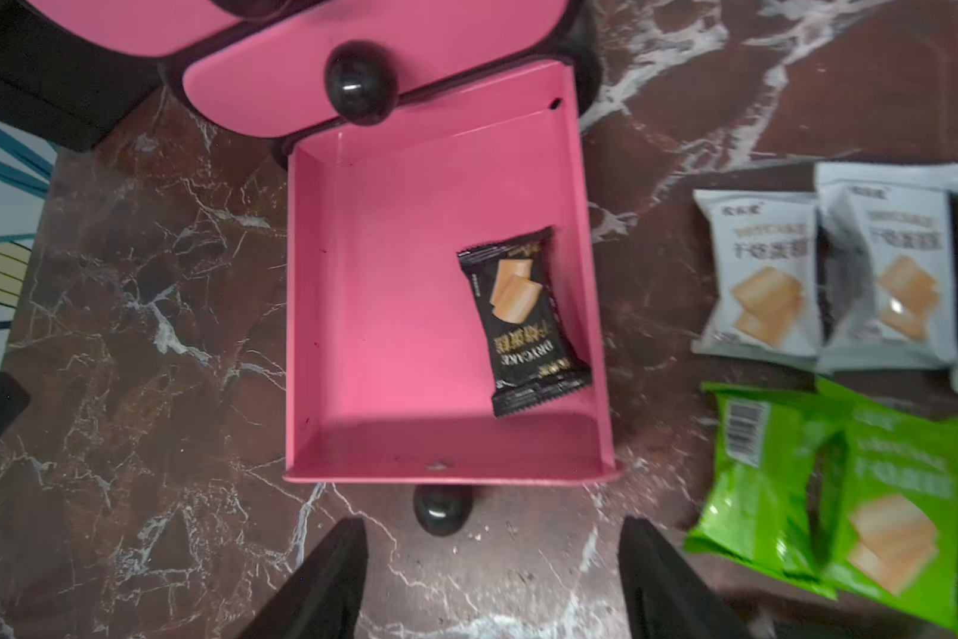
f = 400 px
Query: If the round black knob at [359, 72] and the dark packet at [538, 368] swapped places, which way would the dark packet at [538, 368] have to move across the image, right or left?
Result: left
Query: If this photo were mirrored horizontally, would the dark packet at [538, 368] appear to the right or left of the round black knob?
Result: left
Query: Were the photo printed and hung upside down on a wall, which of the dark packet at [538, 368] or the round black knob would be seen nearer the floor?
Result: the round black knob
